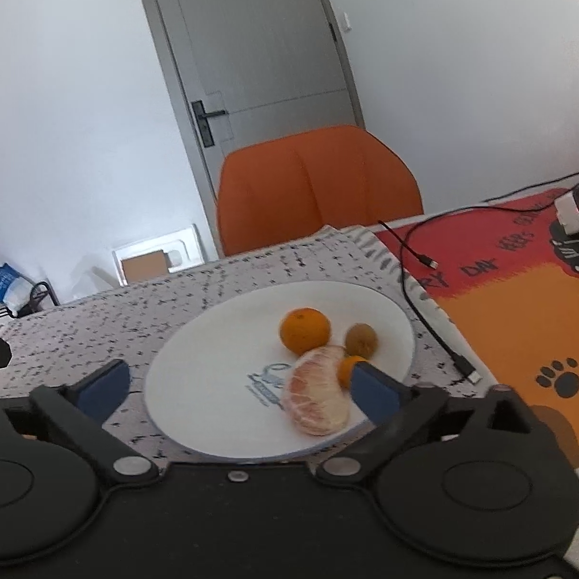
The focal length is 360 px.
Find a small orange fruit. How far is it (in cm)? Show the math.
Location: (306, 328)
Edges: (280, 340), (328, 319)
Span in the image = √((328 - 280)² + (340 - 319)²) = 52 px
Actual span ≈ 4.2 cm
Depth = focal length × actual span / span in the image = 360 × 4.2 / 52 = 29.1 cm
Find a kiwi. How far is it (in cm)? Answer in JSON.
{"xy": [362, 341], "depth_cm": 25.1}
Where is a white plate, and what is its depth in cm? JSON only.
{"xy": [213, 384], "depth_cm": 29.0}
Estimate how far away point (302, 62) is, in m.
1.50
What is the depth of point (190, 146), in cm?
164.6
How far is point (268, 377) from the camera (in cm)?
28.3
